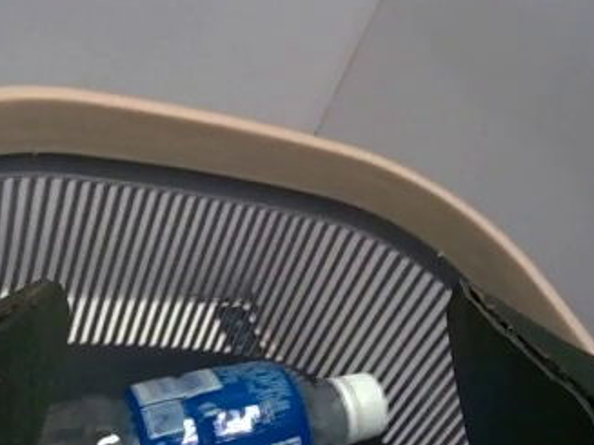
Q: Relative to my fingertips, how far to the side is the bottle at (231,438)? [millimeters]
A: Left 16 millimeters
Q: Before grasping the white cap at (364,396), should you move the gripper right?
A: Yes
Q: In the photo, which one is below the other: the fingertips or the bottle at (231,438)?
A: The bottle at (231,438)
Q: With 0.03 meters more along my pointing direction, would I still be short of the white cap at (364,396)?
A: Yes
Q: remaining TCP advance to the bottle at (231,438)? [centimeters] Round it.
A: 3 centimeters
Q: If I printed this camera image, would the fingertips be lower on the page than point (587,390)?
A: No
